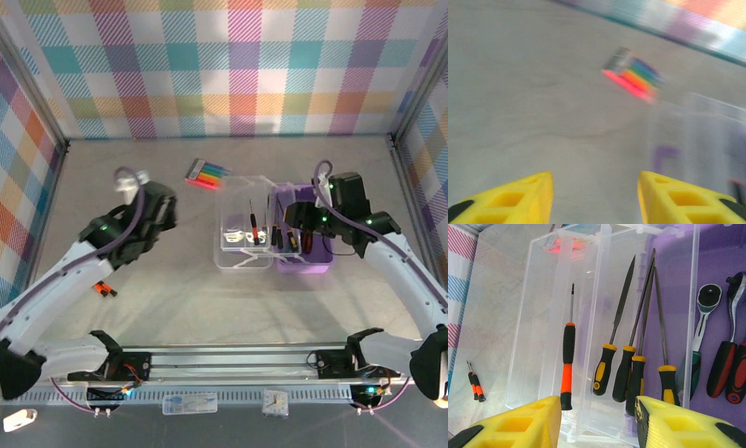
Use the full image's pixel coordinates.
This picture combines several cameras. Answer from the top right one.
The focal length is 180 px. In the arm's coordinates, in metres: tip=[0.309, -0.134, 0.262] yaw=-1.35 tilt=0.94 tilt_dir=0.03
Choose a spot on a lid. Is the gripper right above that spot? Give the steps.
Lid: at (708, 140)
Where the gripper would land: (559, 197)
Error right in the image ≈ 0.328 m
Error up in the image ≈ 0.116 m
Image right, in the arm's axes = (cos(yaw), sin(yaw)) = (cos(-1.35), sin(-1.35)) = (0.219, -0.976)
Image up, in the arm's axes = (-sin(yaw), cos(yaw)) = (0.976, 0.219)
Move = error right × image right + error up × image up = 0.328 × (0.219, -0.976) + 0.116 × (0.976, 0.219) = (0.185, -0.295) m
Goal = tip + move = (0.309, -0.134) + (0.185, -0.295) = (0.494, -0.429) m
Distance to move = √(0.185² + (-0.295)²) = 0.348 m
Lined up (within 0.02 m)? 0.348 ≥ 0.02, so no
